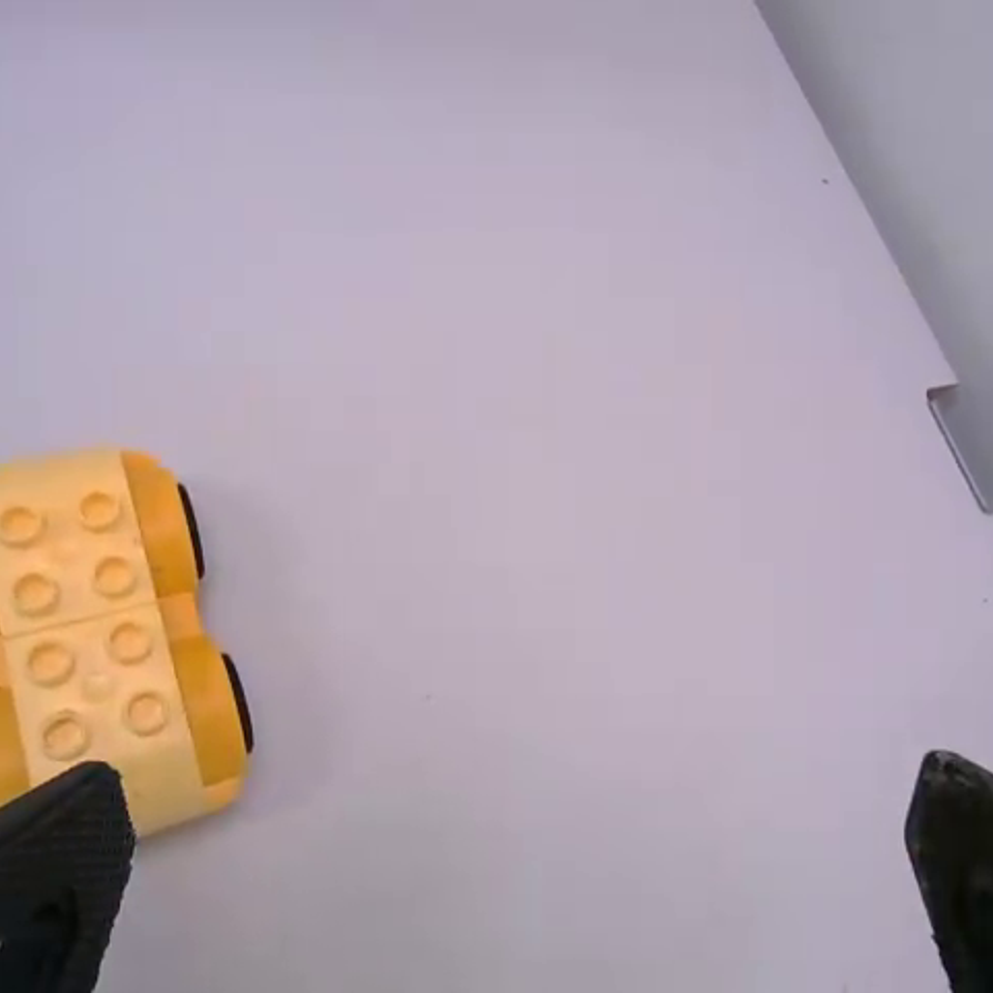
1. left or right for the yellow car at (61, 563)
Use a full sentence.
For alignment with the yellow car at (61, 563), the direction of travel is left.
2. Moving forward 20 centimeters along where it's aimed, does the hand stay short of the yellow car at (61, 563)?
No.
